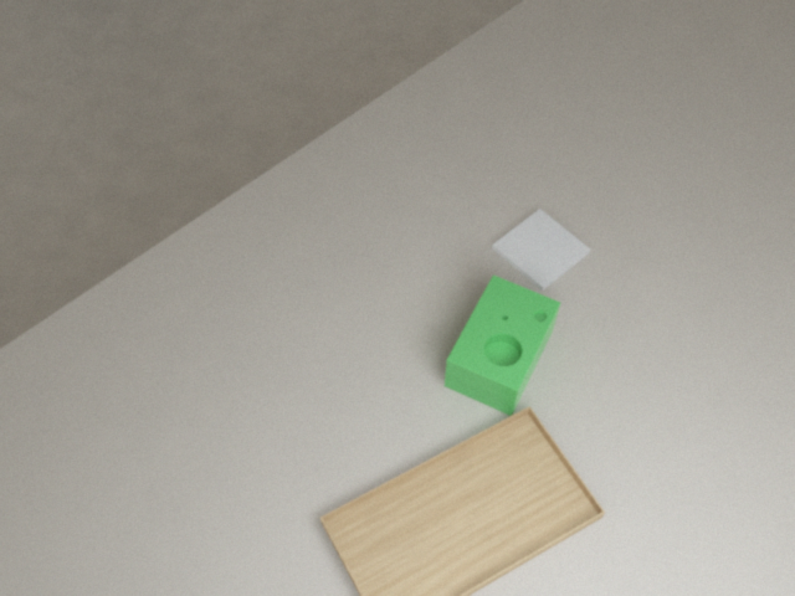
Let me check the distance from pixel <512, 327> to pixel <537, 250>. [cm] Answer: 14.5cm
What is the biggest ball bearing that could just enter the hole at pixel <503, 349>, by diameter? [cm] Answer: 3.7cm
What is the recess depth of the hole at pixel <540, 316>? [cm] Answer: 0.4cm
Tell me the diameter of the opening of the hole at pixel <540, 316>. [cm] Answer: 1.3cm
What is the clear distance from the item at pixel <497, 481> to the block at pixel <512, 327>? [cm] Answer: 0.5cm
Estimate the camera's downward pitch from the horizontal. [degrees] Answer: 57°
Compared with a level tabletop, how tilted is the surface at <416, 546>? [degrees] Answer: 0°
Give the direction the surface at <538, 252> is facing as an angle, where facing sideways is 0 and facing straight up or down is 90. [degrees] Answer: 90°
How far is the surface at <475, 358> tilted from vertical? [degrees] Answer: 90°
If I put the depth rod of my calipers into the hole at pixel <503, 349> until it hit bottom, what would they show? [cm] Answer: 1.7cm
